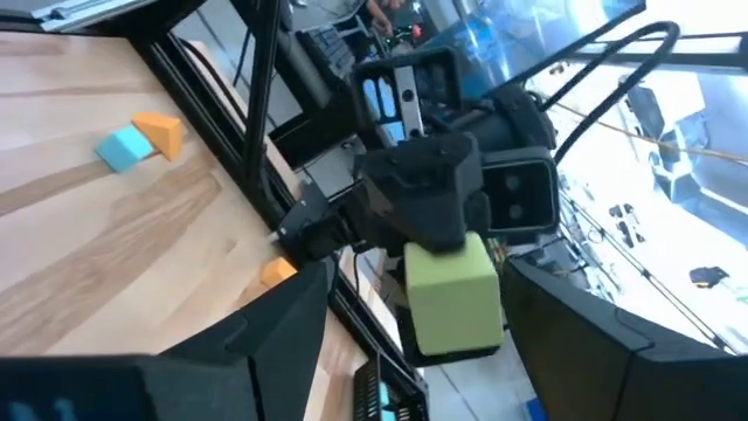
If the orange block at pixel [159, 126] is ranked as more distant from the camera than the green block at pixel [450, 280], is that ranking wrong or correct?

correct

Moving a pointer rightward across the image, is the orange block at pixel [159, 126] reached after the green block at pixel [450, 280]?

no

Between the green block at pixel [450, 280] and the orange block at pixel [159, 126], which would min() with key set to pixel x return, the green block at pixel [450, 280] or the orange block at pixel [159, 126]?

the orange block

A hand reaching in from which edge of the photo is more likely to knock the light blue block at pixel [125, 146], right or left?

left

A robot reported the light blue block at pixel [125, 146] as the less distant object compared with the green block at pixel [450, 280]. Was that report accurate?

no

